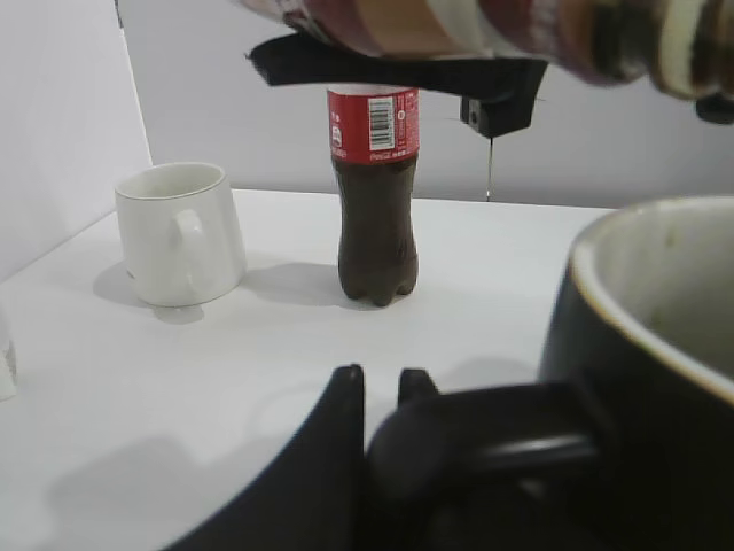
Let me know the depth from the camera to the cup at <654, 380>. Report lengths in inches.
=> About 2.6 in from the camera.
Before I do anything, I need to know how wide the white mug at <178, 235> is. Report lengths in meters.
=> It's about 0.086 m across.
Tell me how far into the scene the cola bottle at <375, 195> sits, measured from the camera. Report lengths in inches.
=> Maybe 15.4 in.
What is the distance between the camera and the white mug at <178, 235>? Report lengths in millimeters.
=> Looks like 402 mm.
